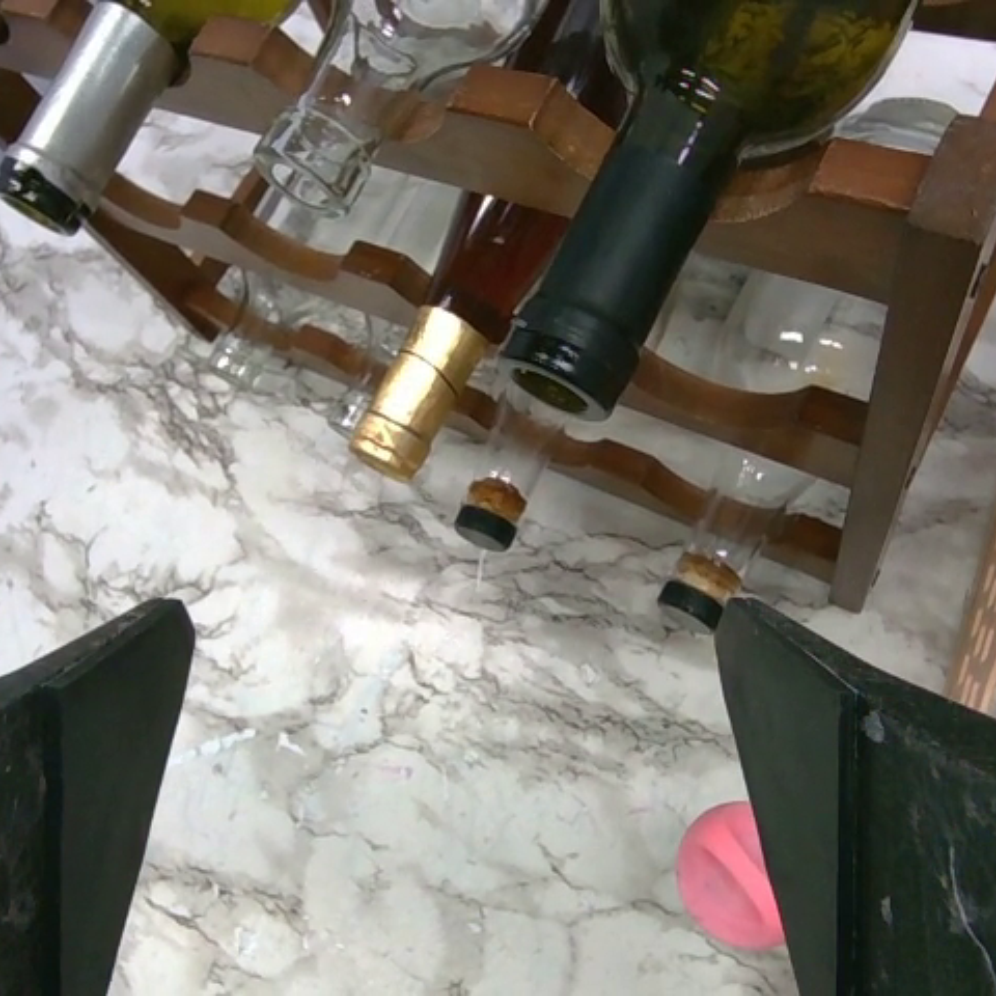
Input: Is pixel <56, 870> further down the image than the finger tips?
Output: Yes.
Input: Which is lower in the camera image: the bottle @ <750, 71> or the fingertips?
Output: In the camera image, the fingertips appear lower than the bottle @ <750, 71>.
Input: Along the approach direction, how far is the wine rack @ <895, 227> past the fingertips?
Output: 0.083 m.
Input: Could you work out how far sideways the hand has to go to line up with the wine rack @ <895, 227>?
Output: It's 0.091 m to the right.
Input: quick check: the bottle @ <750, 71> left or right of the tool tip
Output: Right!
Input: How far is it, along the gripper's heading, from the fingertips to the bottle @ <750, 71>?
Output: Around 0.119 m forward.
